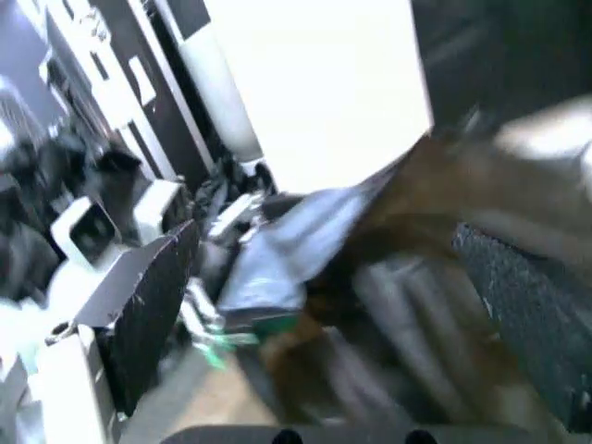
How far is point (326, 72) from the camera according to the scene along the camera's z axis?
564mm

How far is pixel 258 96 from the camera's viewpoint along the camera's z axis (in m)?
0.704

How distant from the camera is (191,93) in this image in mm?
1098

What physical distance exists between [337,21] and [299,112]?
0.175m

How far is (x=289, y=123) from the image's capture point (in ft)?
2.247

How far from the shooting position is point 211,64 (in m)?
0.997

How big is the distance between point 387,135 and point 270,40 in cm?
27.5

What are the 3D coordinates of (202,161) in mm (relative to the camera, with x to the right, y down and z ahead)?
(-339, -177, 1113)

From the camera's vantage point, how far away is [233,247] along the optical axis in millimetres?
292

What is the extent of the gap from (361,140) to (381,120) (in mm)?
55

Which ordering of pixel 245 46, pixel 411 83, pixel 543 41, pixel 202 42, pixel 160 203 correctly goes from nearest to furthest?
pixel 160 203 < pixel 543 41 < pixel 411 83 < pixel 245 46 < pixel 202 42

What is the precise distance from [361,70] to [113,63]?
809 mm

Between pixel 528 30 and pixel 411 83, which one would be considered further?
pixel 411 83

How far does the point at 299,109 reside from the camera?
64.7cm

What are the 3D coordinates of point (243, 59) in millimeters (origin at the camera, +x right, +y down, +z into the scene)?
(-112, -281, 677)

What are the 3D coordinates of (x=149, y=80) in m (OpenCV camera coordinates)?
(-0.478, -0.359, 0.989)

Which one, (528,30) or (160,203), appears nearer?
(160,203)

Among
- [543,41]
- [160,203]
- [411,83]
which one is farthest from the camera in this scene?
[411,83]

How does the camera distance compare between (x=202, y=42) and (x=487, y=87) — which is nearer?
(x=487, y=87)

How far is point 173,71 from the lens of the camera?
41.27 inches

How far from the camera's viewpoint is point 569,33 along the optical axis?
0.330 meters

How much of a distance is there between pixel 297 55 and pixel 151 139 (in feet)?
2.106

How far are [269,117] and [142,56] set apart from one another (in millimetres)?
552
